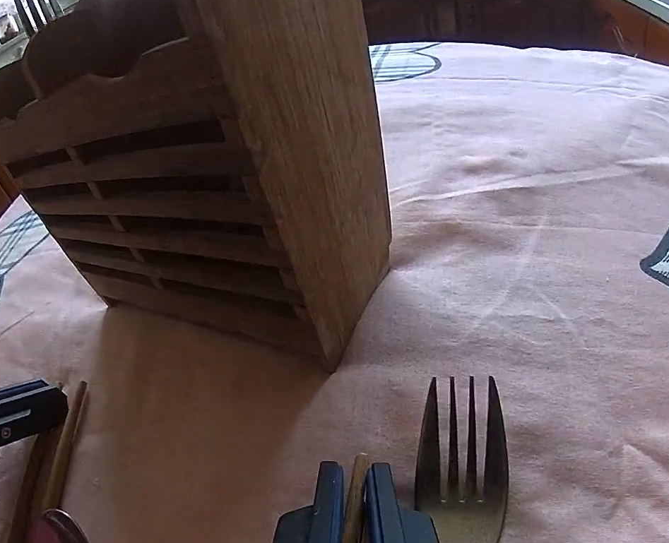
> Roughly how far is the spot at pixel 631,85 from the spot at pixel 60,332 in the actual scene? Roughly is fine.
47 cm.
> Roughly how far is the spot at pixel 537,337 from the spot at pixel 579,49 in the actual scene? Roughly is fine.
129 cm.
> Roughly how far is the spot at pixel 148,260 from the spot at pixel 130,217 in the actual scene? Roughly is fine.
2 cm.
> What depth does the camera see the spot at pixel 148,260 at? Roughly is fine.
16 cm.
> Nearer to camera: the spot at pixel 60,332, or the spot at pixel 565,365?
The spot at pixel 565,365.
> how much farther is the spot at pixel 579,49 compared to the spot at pixel 537,337
Roughly is fine.
87 cm.
> is the spot at pixel 631,85 behind the spot at pixel 130,217 depth-wise
Reply YES or NO.
YES.
